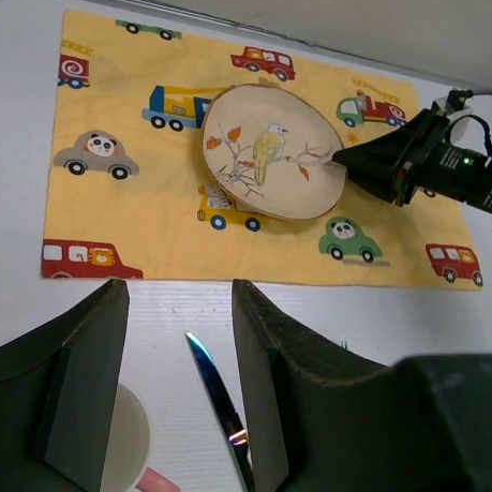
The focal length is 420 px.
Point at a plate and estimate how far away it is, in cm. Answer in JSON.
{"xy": [271, 150], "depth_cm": 53.2}
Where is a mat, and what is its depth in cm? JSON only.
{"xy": [138, 203], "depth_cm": 45.4}
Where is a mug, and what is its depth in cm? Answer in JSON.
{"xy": [129, 449], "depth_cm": 27.8}
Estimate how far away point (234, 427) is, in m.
0.39
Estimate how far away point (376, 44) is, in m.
0.71
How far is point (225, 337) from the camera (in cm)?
42.2
